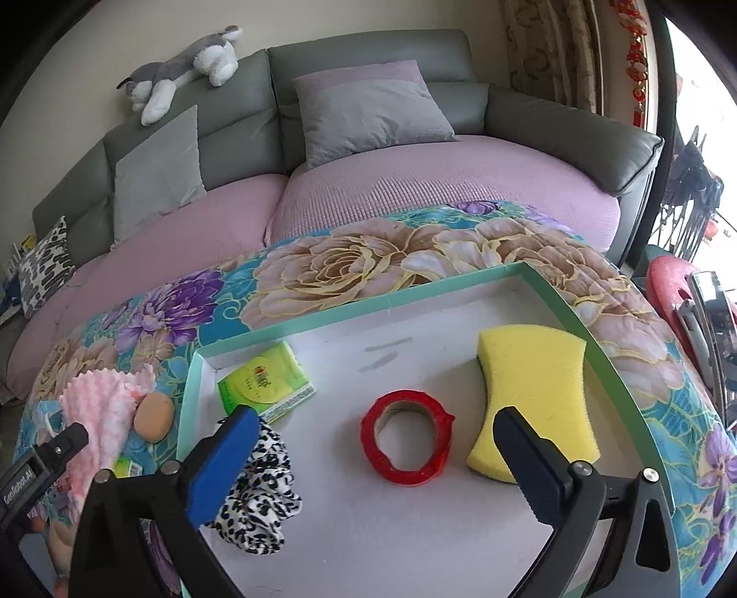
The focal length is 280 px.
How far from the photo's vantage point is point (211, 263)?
38.3 cm

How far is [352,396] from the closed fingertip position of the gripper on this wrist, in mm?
61

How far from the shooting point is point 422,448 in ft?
0.51

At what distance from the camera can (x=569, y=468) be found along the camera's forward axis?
61mm

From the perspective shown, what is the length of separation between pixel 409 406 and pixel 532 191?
18.29 inches

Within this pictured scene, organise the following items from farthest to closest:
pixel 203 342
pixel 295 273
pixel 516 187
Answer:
pixel 516 187, pixel 295 273, pixel 203 342

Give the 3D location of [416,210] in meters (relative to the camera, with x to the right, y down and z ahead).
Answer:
(0.060, -0.161, 0.371)

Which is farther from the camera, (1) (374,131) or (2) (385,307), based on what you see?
(1) (374,131)

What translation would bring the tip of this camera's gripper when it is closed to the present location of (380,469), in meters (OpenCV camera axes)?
(0.003, 0.043, 0.011)

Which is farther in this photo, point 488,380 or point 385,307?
point 385,307

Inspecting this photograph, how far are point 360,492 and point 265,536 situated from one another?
0.06m

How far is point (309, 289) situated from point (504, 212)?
27.2 cm

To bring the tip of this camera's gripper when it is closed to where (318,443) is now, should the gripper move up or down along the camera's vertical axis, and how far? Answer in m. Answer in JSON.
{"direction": "down", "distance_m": 0.039}

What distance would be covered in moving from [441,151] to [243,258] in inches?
19.38

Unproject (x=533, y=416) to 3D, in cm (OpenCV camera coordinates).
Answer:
(8.3, 4.8, 12.5)

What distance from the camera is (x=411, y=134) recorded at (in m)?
0.59

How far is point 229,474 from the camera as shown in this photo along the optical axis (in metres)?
0.08

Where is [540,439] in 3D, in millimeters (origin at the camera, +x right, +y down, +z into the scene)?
(55, 38, 76)

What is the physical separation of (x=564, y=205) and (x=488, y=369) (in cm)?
47.8

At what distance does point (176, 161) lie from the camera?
59.2cm

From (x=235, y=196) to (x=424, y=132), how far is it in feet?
1.66

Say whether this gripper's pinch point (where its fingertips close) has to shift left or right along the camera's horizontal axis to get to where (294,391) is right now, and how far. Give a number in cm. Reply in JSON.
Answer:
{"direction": "left", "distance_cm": 5.2}

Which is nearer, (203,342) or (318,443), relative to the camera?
(318,443)

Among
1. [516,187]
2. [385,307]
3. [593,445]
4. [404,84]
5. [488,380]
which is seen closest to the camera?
[593,445]

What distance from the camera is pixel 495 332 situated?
0.547ft

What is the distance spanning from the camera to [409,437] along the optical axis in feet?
0.53

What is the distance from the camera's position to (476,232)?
0.986 ft
